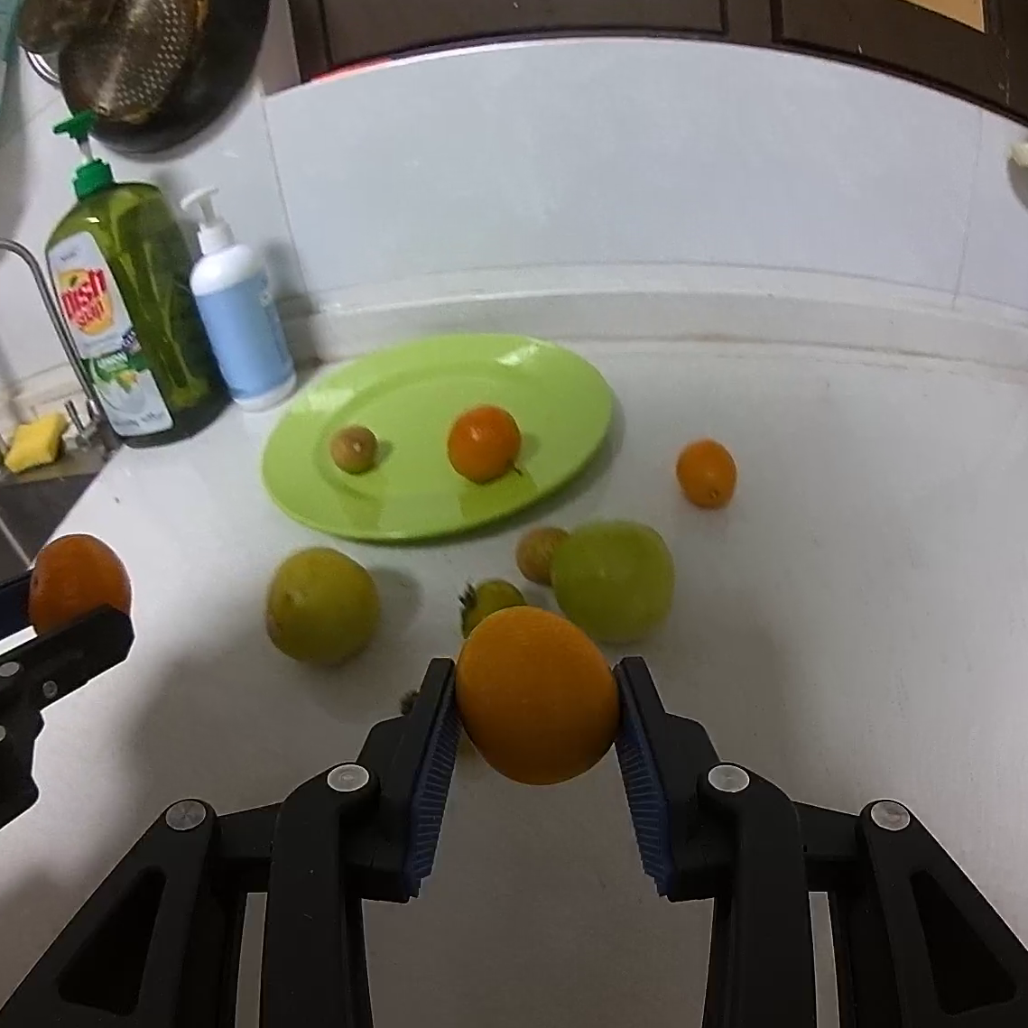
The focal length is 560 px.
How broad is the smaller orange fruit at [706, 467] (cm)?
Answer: about 3.0 cm
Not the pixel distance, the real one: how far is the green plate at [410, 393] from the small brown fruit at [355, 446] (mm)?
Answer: about 91 mm
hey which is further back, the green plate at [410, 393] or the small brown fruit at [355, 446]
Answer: the green plate
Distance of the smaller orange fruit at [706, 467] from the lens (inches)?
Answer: about 10.5 in
